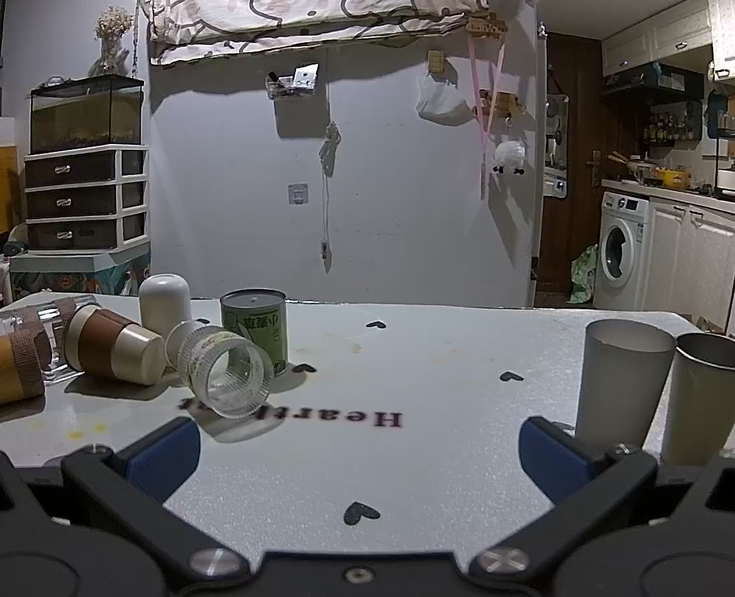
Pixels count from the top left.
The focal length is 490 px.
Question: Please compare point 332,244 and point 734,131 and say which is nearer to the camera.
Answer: Point 332,244

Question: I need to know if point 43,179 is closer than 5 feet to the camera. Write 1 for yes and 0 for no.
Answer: 1

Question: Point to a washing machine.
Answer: 624,256

